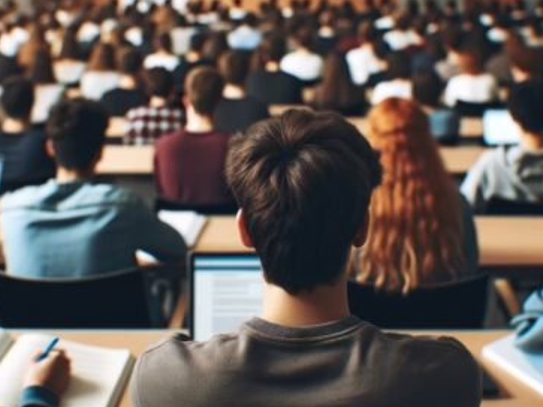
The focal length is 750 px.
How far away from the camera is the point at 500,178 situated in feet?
11.1

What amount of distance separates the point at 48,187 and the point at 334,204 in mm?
1638

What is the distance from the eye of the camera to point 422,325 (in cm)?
227

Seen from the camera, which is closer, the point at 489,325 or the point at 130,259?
the point at 130,259

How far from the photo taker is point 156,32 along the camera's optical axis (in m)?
9.35

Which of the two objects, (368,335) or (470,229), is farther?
(470,229)

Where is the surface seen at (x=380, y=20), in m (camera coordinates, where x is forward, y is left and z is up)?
(10.85, -1.59, 2.67)

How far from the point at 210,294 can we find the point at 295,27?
7.90 meters

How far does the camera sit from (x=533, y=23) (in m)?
9.67

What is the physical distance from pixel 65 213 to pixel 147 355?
1416mm

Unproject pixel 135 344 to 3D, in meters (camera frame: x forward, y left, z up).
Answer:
(2.01, 0.36, -0.37)

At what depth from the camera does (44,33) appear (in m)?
8.25

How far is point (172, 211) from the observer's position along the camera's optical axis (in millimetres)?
3320

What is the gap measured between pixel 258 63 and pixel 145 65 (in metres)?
1.23

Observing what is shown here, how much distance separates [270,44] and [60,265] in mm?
4743

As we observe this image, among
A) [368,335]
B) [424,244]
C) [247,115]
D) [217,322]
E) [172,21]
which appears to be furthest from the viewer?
[172,21]

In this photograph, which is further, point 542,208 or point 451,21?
point 451,21

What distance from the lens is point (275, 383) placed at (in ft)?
3.46

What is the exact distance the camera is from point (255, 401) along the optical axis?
1055 mm

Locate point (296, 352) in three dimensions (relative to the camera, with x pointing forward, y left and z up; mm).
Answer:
(1075, -36, -212)

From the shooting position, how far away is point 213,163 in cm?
362

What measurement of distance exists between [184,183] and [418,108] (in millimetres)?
1399

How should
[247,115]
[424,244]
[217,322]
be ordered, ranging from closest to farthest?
1. [217,322]
2. [424,244]
3. [247,115]
